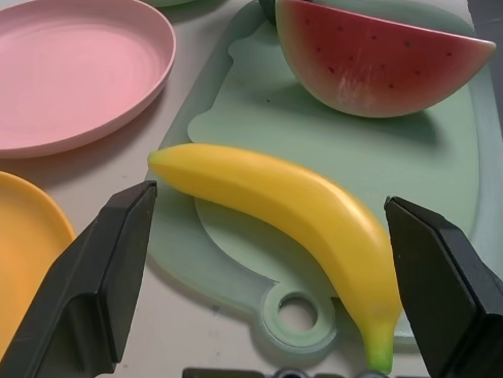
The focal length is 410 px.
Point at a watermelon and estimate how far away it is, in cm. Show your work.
Position in the image: (366, 66)
Edge pixels: (281, 47), (460, 86)
Apparent size = √((460 − 281)² + (86 − 47)²) = 183 px
Real size ≈ 10.9 cm
Distance from the camera = focal length × real size / apparent size = 410 × 10.9 / 183 = 24.4 cm
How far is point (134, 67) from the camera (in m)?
0.322
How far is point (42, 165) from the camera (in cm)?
27.1
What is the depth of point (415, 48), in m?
0.229
